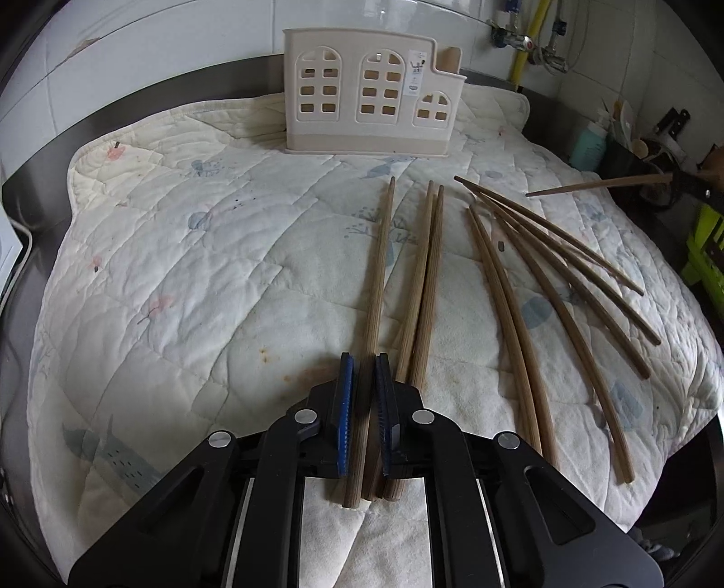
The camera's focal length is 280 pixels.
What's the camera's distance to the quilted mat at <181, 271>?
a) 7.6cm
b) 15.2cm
b

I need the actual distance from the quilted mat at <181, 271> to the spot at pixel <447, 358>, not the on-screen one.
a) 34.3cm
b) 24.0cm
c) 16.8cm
c

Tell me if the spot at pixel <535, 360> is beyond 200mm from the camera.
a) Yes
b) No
b

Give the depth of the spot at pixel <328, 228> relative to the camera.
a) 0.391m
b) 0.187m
b

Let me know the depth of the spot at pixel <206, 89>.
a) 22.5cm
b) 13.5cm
a

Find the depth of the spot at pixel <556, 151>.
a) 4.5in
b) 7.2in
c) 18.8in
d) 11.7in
c

